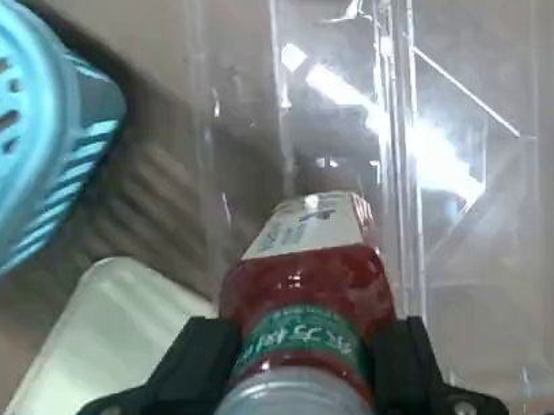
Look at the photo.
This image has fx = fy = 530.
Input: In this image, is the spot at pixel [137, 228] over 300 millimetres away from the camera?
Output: yep
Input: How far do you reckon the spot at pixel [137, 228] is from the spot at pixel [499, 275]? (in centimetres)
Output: 31.0 centimetres
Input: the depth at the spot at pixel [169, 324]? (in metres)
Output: 0.470 metres
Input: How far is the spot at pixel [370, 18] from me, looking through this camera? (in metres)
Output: 0.410 metres
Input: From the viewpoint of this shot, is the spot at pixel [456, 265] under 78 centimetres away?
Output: yep
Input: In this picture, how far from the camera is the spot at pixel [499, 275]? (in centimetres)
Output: 43.6 centimetres
